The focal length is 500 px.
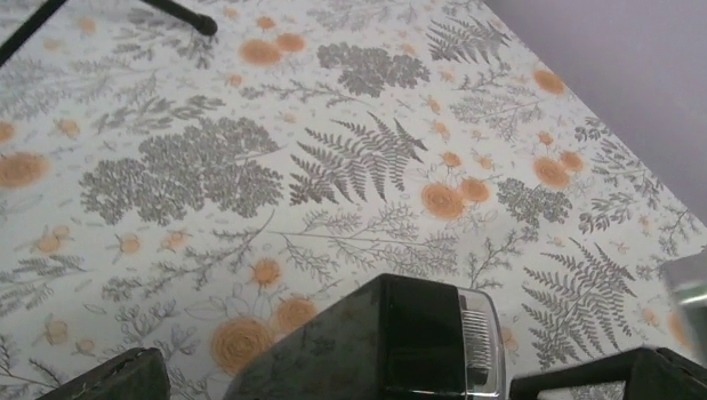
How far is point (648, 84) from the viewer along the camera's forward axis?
593 mm

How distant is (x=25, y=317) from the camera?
303mm

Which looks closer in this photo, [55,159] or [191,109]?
[55,159]

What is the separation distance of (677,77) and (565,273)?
1.063 ft

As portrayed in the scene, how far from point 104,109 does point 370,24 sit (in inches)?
12.55

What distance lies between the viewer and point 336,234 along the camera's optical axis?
0.393 metres

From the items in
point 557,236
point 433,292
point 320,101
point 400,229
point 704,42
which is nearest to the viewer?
point 433,292

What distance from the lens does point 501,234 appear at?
437 mm

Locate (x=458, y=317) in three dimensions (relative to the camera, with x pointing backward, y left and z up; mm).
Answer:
(-144, -31, -34)

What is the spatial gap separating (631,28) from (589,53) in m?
0.063

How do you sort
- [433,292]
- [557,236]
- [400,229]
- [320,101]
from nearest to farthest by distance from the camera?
1. [433,292]
2. [400,229]
3. [557,236]
4. [320,101]

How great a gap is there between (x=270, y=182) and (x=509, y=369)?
23.5cm

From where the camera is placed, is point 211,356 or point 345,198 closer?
point 211,356

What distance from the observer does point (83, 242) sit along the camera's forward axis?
1.115 ft

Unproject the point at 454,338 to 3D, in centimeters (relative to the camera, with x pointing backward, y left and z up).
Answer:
(-13.9, -2.9, -3.9)

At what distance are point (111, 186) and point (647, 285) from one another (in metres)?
0.466

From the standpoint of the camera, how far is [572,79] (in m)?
0.680

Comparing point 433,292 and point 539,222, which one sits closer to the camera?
point 433,292

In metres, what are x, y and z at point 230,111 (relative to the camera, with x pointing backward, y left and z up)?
(-0.446, 0.108, 0.078)

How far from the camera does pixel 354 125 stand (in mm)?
477

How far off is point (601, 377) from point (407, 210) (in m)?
0.209

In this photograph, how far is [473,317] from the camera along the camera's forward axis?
0.145 meters

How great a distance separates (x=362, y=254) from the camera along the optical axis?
38.8cm
